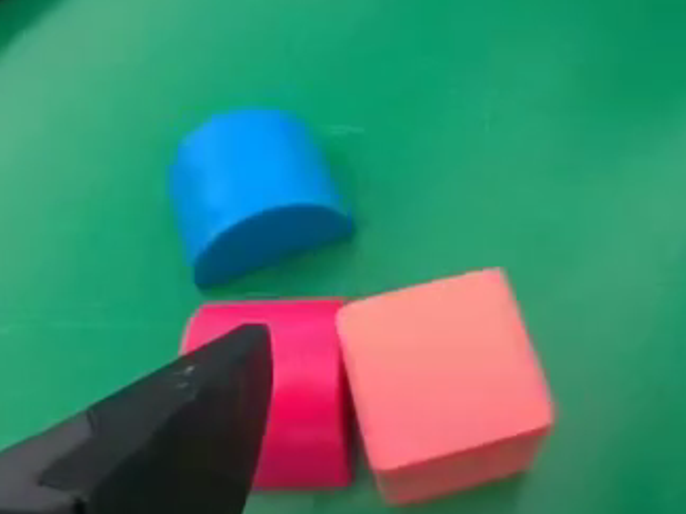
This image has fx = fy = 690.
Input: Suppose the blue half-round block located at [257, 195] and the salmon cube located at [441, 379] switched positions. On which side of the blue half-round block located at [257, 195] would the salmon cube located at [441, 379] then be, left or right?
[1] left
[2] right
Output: 1
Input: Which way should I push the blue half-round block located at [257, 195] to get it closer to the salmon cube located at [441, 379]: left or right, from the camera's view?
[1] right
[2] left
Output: 1
